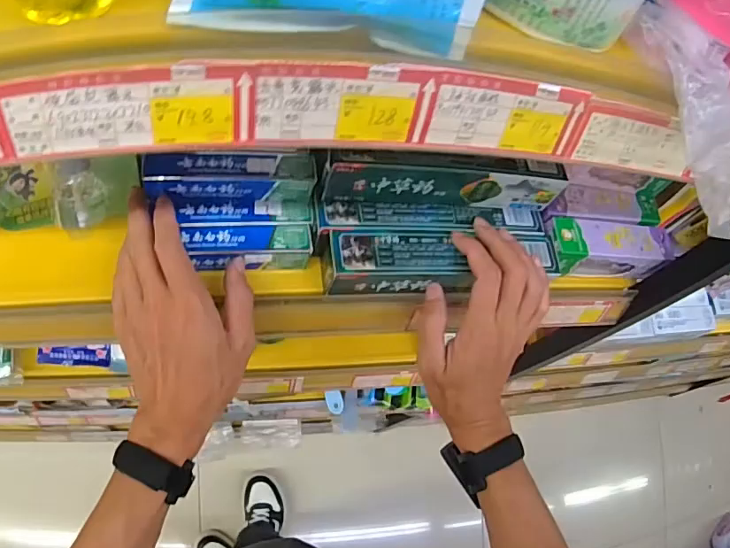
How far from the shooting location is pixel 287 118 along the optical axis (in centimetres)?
19.7

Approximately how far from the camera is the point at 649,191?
0.509 meters

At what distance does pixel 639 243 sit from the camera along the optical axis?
1.574 ft

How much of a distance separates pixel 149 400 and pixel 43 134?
9.45 inches

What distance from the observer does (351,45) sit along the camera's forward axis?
18.2cm

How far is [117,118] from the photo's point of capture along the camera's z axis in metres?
0.177

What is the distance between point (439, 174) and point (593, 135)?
18.4cm

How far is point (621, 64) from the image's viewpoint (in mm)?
226

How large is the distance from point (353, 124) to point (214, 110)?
0.173ft

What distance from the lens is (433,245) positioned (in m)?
0.424

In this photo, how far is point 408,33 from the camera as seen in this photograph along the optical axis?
185 millimetres

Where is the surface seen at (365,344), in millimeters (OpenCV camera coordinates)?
(2, 96, 748)

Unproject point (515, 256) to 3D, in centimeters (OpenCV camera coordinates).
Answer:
(12.0, -1.5, 41.7)

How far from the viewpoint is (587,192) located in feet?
1.594

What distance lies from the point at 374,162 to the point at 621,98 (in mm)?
195

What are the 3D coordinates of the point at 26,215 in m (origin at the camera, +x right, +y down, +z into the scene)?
(-0.273, -0.054, 0.383)
